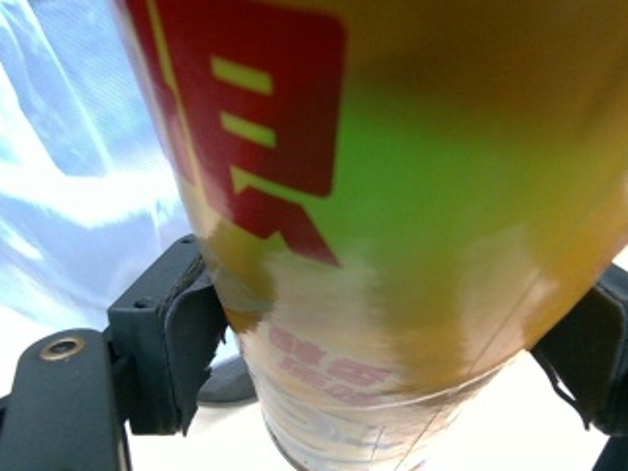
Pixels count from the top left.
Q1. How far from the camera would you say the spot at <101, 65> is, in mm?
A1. The spot at <101, 65> sits about 277 mm away.

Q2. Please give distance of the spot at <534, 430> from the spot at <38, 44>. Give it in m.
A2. Approximately 0.465 m.

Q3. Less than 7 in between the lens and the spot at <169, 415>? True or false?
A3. true

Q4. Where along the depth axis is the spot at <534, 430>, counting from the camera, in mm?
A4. Maybe 360 mm.

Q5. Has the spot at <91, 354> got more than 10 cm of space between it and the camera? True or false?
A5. false

